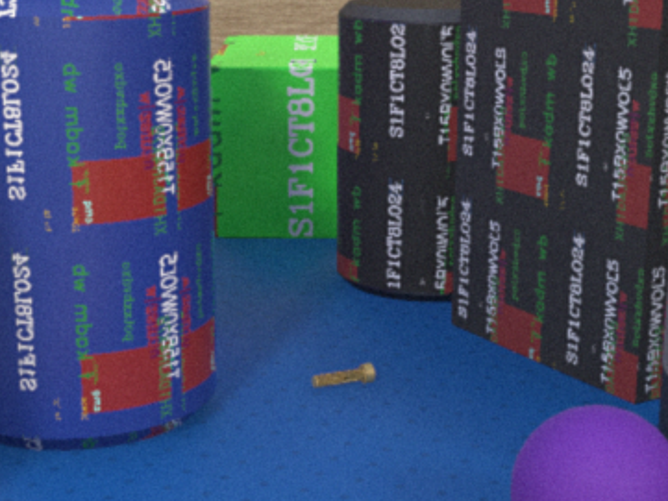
Relative to the camera, pixel 67,167 sits at a depth of 37.4 cm.
In this photo, of the ball @ 598,492 and the jar @ 65,180, the one closer to the camera is the ball.
Pixel 319,154 has a depth from the camera of 62.6 cm.
